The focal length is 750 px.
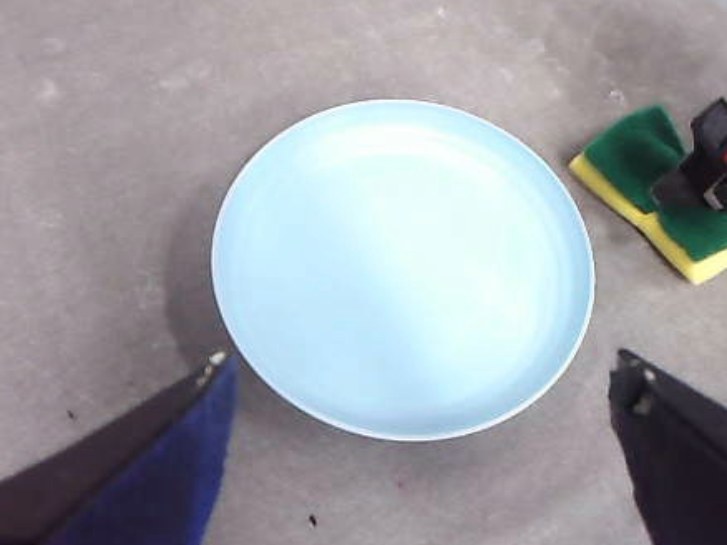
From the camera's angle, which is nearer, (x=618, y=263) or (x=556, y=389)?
(x=556, y=389)

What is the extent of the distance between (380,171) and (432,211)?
0.04m

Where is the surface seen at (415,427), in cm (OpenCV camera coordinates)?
(2.5, 7.5, 36.8)

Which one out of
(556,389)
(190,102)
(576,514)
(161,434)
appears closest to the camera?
(161,434)

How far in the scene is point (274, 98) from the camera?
47.6 cm

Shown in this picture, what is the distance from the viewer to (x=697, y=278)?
424mm

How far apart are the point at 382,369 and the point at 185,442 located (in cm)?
28.7

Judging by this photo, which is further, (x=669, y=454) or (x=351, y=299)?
(x=351, y=299)

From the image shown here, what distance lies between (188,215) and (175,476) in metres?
0.34

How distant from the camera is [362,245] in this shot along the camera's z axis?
1.389ft

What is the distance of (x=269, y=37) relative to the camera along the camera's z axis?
1.643 feet

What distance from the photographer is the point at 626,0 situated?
0.54 meters

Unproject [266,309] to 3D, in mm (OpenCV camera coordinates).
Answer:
(-50, 19, 401)

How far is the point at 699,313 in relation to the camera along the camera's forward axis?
1.393ft

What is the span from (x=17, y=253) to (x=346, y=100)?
8.15 inches

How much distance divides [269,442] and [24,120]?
24.3cm

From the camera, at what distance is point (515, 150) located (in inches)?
17.38

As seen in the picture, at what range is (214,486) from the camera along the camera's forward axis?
4.71 inches

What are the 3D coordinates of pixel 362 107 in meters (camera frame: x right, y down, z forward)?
(-0.001, -0.099, 0.446)

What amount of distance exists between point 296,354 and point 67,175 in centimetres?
17.0

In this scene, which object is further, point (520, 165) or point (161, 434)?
point (520, 165)

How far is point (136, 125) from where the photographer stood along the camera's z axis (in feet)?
1.50

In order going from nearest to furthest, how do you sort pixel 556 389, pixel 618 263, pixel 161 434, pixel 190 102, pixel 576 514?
pixel 161 434 → pixel 576 514 → pixel 556 389 → pixel 618 263 → pixel 190 102
